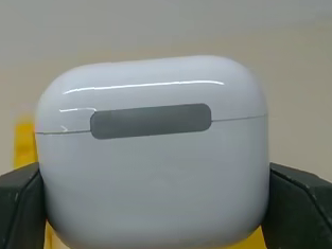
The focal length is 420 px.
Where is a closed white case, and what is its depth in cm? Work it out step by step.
Pixel: (151, 159)
Endpoints: (41, 175), (268, 142)
Apparent size = sqrt((268 - 41)^2 + (175 - 142)^2) = 229 px
True size ≈ 4.7 cm
Distance = focal length * true size / apparent size = 420 * 4.7 / 229 = 8.6 cm
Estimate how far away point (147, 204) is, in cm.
8.6
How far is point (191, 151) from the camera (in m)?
0.082
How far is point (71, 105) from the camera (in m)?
0.082
